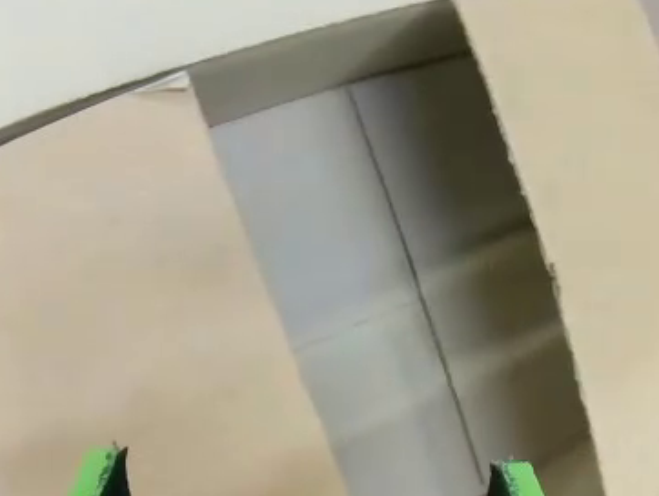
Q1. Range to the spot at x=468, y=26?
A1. 0.263 metres

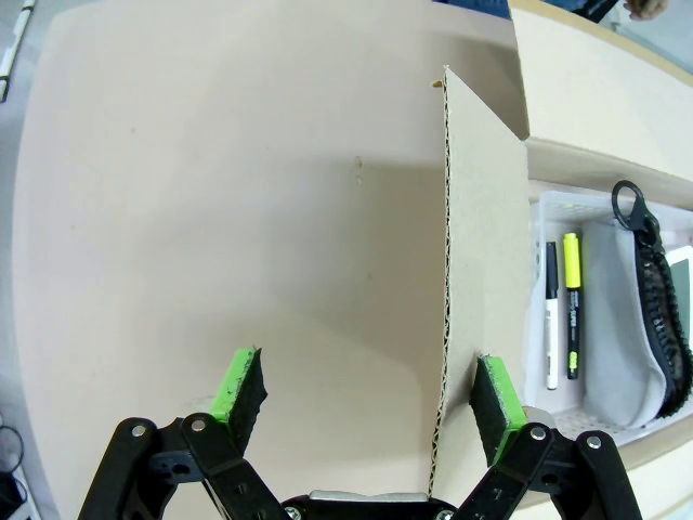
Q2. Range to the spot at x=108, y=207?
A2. 0.285 metres

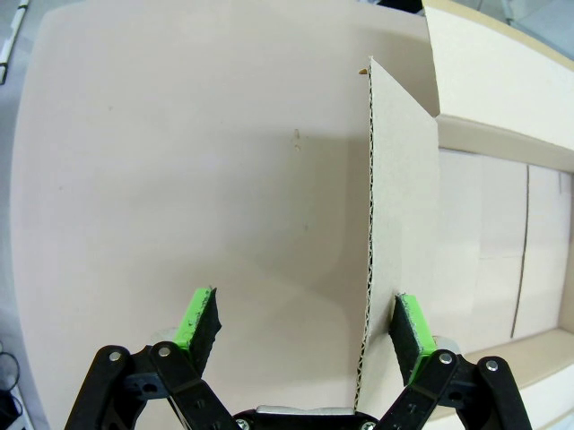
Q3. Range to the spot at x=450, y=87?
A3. 0.214 metres

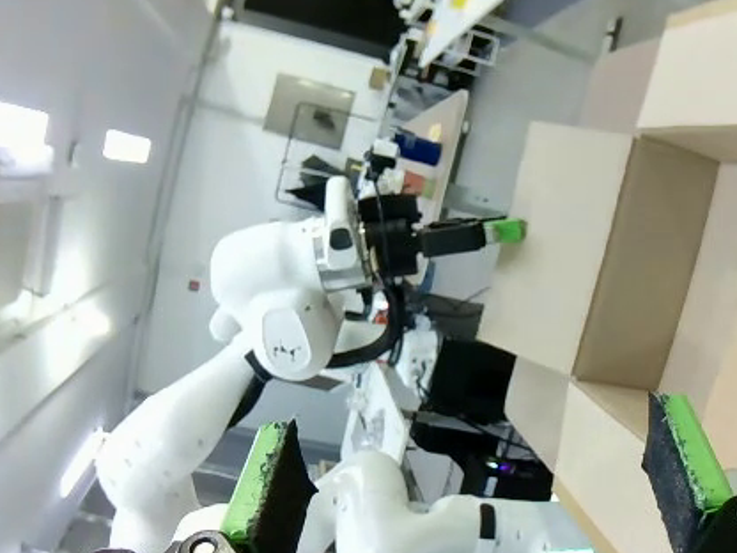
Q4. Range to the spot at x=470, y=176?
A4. 4.222 metres

